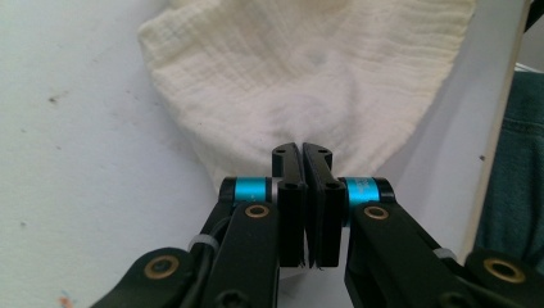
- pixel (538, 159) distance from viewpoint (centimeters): 23.1
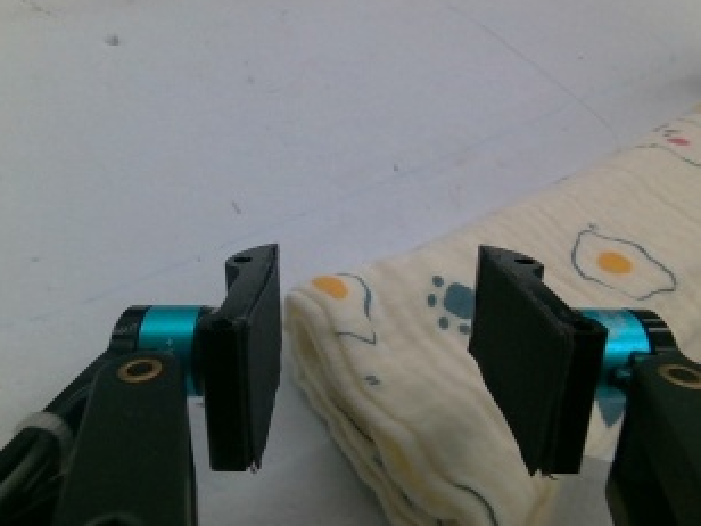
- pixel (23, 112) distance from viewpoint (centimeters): 16.4
